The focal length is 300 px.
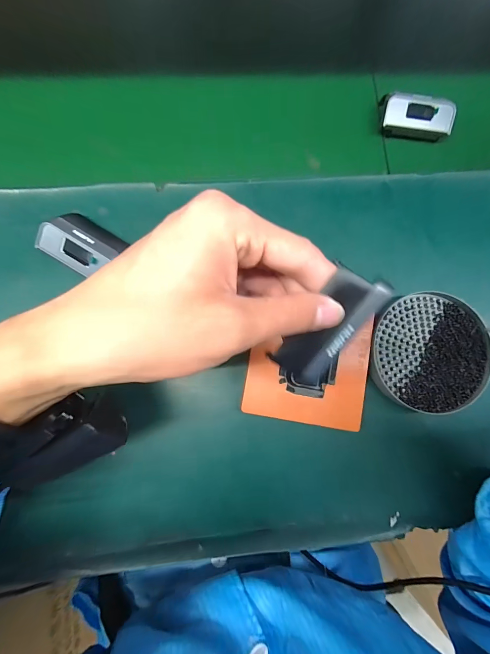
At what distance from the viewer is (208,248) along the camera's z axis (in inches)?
4.54

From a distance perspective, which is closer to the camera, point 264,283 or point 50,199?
point 264,283

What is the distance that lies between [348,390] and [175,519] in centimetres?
19.7

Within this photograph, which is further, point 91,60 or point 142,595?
point 91,60

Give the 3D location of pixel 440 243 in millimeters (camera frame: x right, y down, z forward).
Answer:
(211, -90, 325)

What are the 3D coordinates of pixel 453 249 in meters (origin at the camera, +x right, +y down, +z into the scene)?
(0.229, -0.085, 0.330)

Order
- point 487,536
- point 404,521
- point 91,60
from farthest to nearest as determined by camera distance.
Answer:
1. point 91,60
2. point 404,521
3. point 487,536

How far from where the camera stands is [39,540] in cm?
26.7

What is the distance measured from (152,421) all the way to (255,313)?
205 millimetres

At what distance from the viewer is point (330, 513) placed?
27.9 cm

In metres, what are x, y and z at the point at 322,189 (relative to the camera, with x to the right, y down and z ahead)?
(0.080, -0.142, 0.310)

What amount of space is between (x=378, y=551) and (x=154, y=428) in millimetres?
1046

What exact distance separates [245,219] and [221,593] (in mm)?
345

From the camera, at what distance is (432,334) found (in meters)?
0.294

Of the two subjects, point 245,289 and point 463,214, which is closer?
point 245,289

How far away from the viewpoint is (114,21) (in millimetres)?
708

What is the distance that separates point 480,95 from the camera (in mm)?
482

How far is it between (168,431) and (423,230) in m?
0.333

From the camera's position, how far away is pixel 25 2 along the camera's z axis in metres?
0.626

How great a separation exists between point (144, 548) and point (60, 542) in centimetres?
7.5

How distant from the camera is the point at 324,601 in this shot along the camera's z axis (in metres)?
0.267

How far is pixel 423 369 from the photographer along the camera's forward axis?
0.289 m

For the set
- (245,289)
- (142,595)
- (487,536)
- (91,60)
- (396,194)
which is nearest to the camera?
(245,289)
